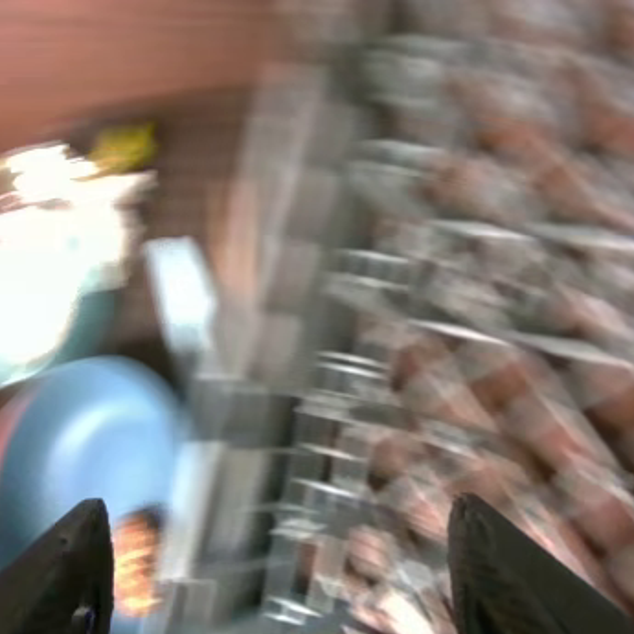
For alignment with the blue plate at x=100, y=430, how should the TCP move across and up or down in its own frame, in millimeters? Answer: left 137 / down 179
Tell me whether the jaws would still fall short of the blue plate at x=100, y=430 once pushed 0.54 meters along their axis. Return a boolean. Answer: False
